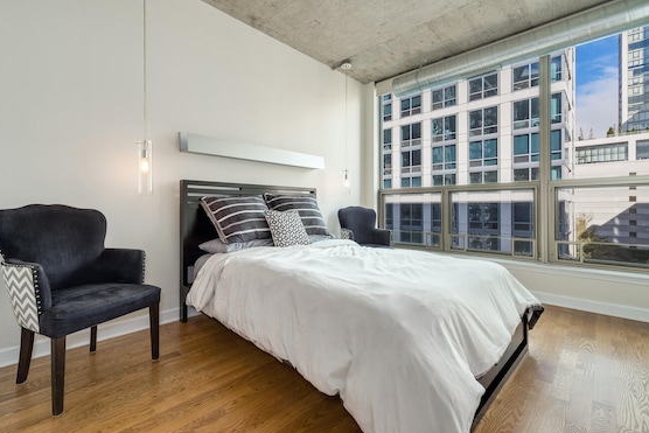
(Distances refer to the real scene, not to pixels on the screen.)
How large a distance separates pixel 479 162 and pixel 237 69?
311 cm

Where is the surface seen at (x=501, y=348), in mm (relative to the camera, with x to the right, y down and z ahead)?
(836, 626, 1481)

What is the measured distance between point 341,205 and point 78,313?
11.0ft

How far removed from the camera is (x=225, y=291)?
198cm

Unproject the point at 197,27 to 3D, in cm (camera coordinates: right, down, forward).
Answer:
(-121, -179, 275)

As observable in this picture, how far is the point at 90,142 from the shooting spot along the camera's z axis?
2.15 m

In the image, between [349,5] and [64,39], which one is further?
[349,5]

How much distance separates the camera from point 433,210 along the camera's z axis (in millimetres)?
4318

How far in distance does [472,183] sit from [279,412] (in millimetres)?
3541

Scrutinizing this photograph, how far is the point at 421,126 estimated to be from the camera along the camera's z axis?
14.4 feet

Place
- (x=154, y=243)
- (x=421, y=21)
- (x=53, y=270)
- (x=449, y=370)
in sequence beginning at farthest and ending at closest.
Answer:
1. (x=421, y=21)
2. (x=154, y=243)
3. (x=53, y=270)
4. (x=449, y=370)

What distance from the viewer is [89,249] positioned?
196cm

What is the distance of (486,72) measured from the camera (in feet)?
12.1

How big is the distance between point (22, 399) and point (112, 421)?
60 centimetres

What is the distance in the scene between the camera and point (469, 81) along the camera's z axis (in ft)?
13.0

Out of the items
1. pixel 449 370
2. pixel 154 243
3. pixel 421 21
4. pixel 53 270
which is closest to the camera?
pixel 449 370

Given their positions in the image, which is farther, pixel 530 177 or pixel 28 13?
pixel 530 177

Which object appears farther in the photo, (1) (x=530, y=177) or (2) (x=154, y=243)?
(1) (x=530, y=177)

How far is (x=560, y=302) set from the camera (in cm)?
323

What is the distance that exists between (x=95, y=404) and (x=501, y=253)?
409 cm

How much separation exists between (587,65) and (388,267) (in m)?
3.31

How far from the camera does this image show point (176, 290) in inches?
105

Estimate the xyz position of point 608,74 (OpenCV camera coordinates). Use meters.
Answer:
(2.83, -1.43, 3.11)
